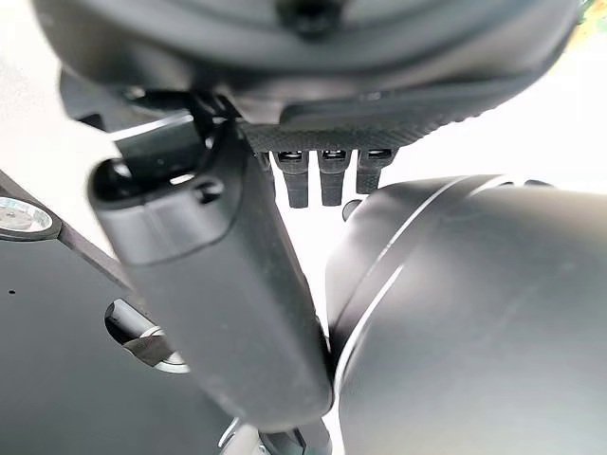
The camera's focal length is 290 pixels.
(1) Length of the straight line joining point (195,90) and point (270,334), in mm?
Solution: roughly 56 millimeters
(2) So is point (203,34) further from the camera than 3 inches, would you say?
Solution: Nope.
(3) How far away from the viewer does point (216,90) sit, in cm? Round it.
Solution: The depth is 5 centimeters.
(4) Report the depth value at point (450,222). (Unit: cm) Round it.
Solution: Around 8 centimeters.
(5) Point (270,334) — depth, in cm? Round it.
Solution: About 7 centimeters.
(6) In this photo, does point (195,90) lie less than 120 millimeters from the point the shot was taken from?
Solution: Yep.
